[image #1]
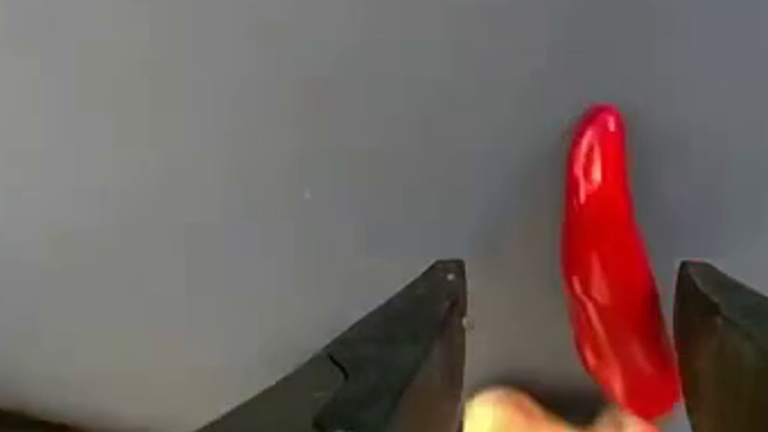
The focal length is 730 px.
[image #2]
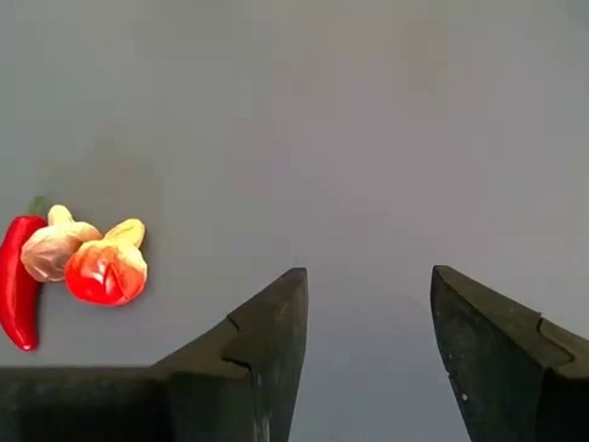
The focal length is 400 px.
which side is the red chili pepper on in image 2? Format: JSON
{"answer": "left"}

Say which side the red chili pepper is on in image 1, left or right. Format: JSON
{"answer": "right"}

